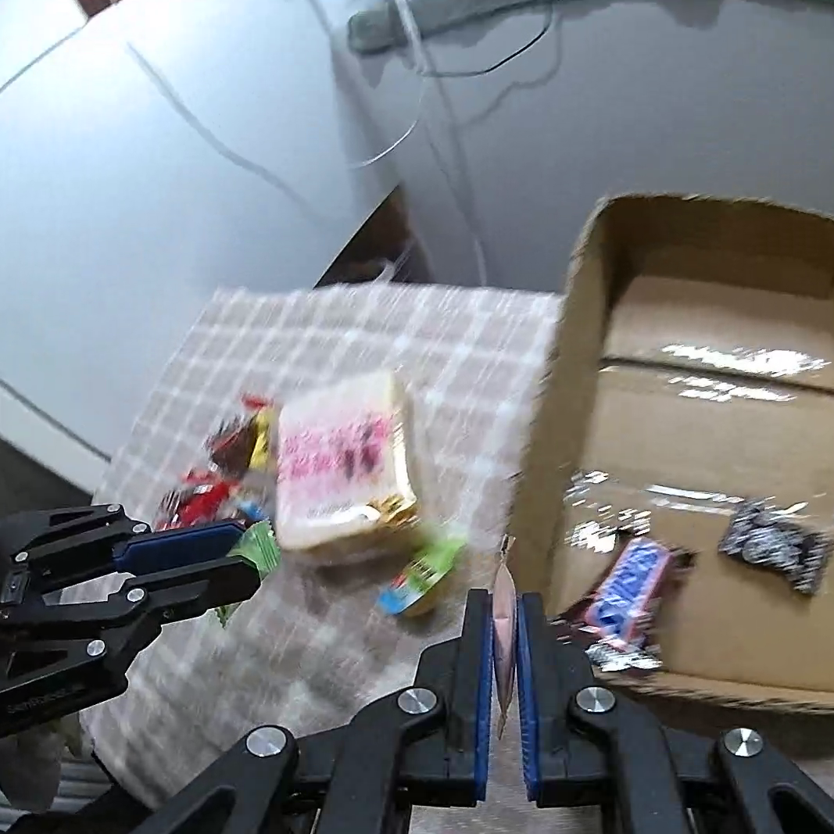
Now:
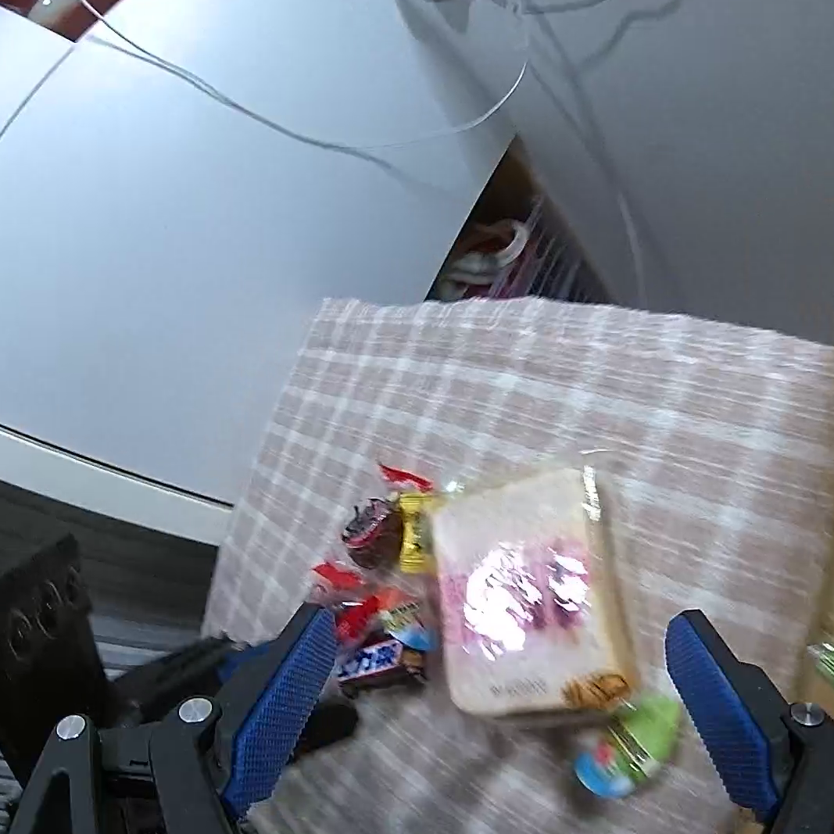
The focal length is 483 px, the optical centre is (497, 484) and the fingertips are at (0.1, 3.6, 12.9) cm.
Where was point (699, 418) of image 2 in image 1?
[488, 349]
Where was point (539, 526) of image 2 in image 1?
[357, 405]
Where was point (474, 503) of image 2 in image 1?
[312, 397]
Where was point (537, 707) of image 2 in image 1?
[342, 528]
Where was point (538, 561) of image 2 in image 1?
[353, 425]
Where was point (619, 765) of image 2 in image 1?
[410, 583]
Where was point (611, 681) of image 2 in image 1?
[399, 501]
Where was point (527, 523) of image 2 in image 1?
[348, 405]
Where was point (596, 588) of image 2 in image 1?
[394, 443]
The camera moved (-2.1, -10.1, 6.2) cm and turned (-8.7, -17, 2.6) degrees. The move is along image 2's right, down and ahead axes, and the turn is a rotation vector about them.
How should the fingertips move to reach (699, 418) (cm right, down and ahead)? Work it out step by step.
Match in image 1: (488, 349)
Lens distortion: small
Corrected for the turn = (488, 349) rotated by (8.7, 17, -2.6) degrees = (630, 255)
Shift in y = 255 - 418 = -163 px
Pixels from centre = 255 - 484 = -229 px
Depth = (focal length * move down - pixels from centre * move ahead) / shift = (483 * (-10.1) - (-229) * 6.2) / (-163) = (-4878.3 - (-1419.8)) / (-163) = -3458.5 / (-163) = 21.2 cm
Right of the camera ~ 9.5 cm
Down from the camera ~ -3.1 cm
Offset = (right, down, depth) - fingertips = (9.5, -3.1, 21.2) - (0.1, 3.6, 12.9) = (9.4, -6.7, 8.3) cm
Between the fingers? no
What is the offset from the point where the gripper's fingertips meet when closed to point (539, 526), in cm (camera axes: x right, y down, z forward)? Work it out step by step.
Match in image 1: (357, 405)
Lens distortion: small
Corrected for the turn = (357, 405) rotated by (8.7, 17, -2.6) degrees = (497, 335)
Shift in y = 335 - 526 = -191 px
Pixels from centre = 335 - 484 = -149 px
Depth = (focal length * move down - pixels from centre * move ahead) / shift = (483 * (-10.1) - (-149) * 6.2) / (-191) = (-4878.3 - (-923.8)) / (-191) = -3954.5 / (-191) = 20.7 cm
Right of the camera = (x - centre x) * depth / focal length = (539 - 497) * 20.7 / 483 = 1.8 cm
Down from the camera = (y - centre y) * depth / focal length = (526 - 484) * 20.7 / 483 = 1.8 cm
Offset = (right, down, depth) - fingertips = (1.8, 1.8, 20.7) - (0.1, 3.6, 12.9) = (1.7, -1.8, 7.8) cm
Between the fingers? no
